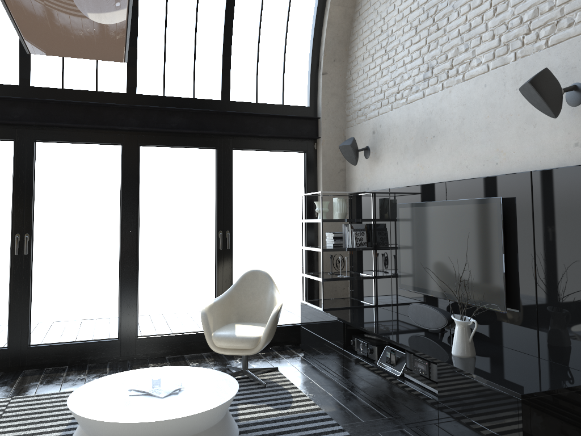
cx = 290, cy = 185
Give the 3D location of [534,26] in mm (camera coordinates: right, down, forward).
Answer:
(1616, -1051, 3321)

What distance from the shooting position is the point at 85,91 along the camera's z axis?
518cm

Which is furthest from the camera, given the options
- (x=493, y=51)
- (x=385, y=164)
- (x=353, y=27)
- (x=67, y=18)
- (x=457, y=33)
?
(x=353, y=27)

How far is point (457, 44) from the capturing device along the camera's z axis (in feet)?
13.4

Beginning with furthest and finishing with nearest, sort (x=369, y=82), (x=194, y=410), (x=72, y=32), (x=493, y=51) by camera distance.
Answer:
(x=369, y=82)
(x=493, y=51)
(x=194, y=410)
(x=72, y=32)

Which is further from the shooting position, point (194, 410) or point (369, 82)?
point (369, 82)

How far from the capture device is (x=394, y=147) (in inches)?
195

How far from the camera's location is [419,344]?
11.5 ft

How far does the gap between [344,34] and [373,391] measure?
155 inches

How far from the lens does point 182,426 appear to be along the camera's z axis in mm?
2897

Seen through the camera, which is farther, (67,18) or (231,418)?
(231,418)

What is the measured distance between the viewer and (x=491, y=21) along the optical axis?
371 cm

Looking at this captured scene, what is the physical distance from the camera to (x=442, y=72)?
4.25 metres

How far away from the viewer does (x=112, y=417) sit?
9.39 feet

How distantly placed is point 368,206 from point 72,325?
4567 mm

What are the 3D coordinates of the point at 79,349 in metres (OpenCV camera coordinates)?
(-2.11, 1.64, 5.01)

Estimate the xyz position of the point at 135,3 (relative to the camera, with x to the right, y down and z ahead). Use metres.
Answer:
(-1.61, -1.90, 5.23)

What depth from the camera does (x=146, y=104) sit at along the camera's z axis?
5.38m

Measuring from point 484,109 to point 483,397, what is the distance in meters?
2.04

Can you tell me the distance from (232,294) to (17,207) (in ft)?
7.45

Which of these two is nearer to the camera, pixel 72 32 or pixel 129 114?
pixel 72 32

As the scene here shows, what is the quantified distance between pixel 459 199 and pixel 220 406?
2277 mm

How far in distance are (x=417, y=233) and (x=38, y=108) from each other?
12.6 ft
